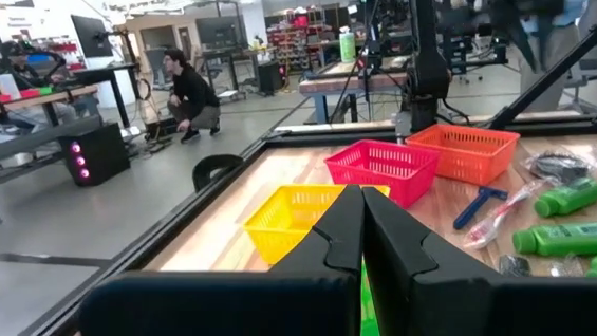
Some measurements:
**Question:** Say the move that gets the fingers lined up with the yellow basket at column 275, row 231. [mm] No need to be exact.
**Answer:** left 68 mm and down 150 mm

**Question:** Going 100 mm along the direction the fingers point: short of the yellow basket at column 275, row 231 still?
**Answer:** yes

